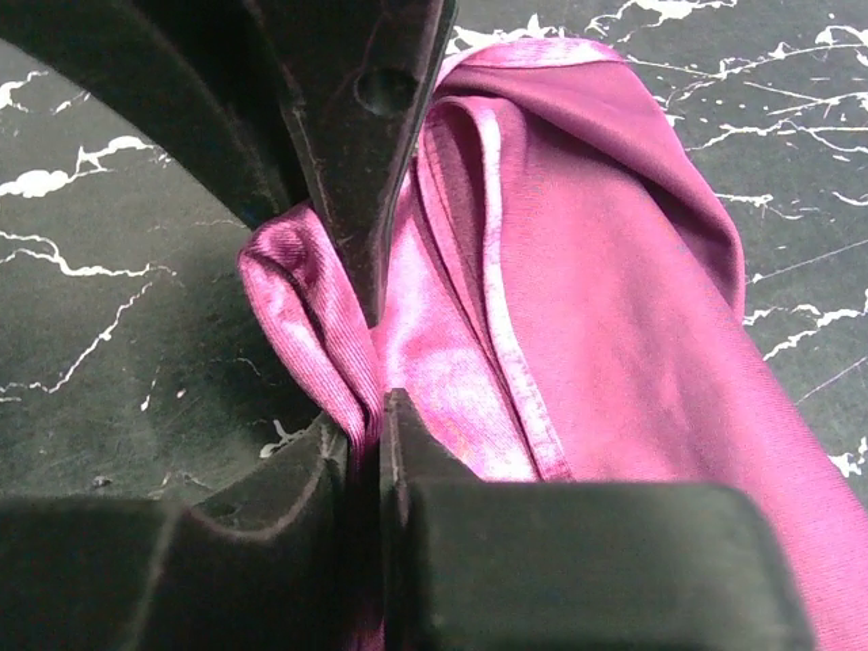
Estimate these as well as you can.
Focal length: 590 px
what's the forward distance to the purple cloth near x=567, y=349 from the fingertips along the tool axis
(Unit: centimetres)
2.0 cm
Determine the left-right offset of the purple cloth from the fingertips.
1) left: 5.6 cm
2) right: 5.6 cm
2
